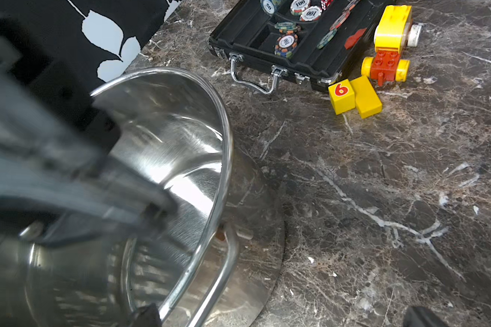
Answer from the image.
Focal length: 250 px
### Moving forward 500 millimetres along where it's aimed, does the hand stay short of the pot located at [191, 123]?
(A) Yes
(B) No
B

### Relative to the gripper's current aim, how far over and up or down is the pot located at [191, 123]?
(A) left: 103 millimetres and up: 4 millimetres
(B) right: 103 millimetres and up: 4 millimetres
A

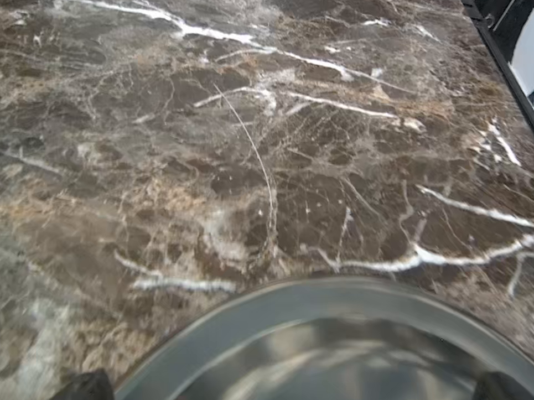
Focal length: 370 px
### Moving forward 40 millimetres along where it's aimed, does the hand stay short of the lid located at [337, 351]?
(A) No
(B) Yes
B

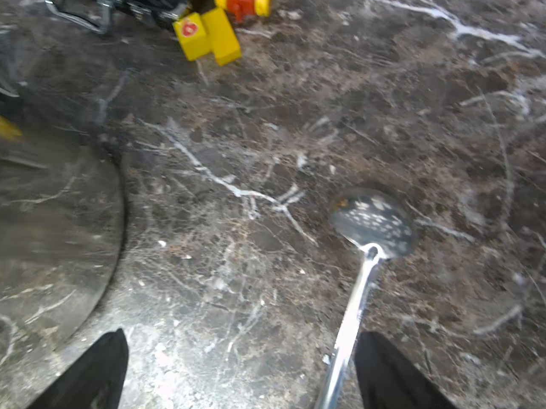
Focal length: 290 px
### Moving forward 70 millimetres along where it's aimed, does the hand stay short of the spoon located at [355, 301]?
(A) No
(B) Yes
B

